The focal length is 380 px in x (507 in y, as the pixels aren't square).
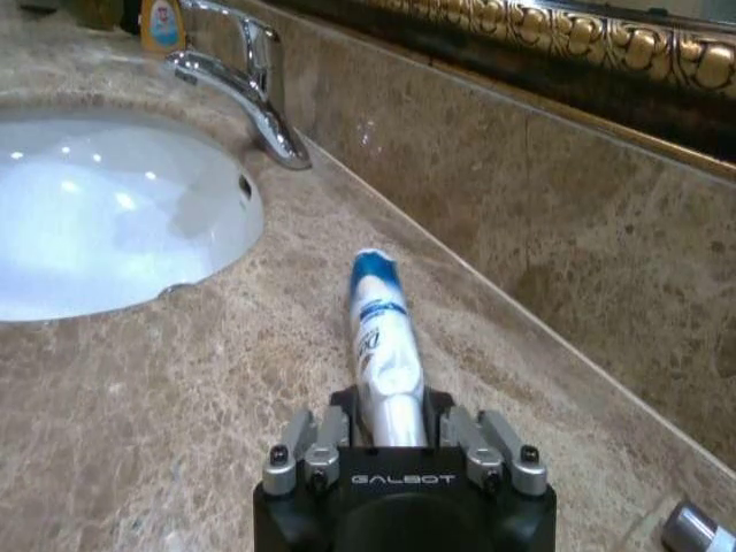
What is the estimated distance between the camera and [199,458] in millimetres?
186

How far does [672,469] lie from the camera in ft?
0.745

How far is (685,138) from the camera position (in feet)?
0.761

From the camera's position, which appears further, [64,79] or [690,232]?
[64,79]

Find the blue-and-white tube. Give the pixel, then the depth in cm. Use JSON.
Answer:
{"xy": [382, 345], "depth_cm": 21.2}

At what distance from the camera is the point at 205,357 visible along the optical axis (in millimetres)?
235

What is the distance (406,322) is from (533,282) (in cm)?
14.5

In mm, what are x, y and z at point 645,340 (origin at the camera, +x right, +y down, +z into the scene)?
(191, 30, 256)

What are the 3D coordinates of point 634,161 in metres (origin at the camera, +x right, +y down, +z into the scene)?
(0.181, -0.063, 0.253)

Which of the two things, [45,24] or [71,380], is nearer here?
[71,380]

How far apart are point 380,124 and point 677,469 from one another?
0.368m

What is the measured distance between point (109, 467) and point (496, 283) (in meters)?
0.302

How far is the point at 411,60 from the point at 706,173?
273 millimetres

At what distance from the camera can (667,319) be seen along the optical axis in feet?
0.808

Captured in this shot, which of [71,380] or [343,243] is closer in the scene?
[71,380]

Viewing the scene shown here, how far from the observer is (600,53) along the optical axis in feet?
0.839

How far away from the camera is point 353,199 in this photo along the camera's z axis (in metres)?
0.449

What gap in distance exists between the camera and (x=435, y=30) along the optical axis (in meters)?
0.369
